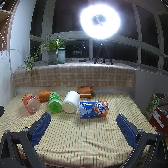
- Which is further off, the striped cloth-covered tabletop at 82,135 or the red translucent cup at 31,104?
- The red translucent cup
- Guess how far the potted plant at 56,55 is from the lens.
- ~0.526 metres
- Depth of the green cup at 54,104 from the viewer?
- ~0.339 metres
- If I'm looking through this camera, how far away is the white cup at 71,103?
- ~0.335 metres
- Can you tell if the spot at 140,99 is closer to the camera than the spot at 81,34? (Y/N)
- Y
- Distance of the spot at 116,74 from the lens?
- ~0.488 metres
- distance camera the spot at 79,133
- ~0.248 metres
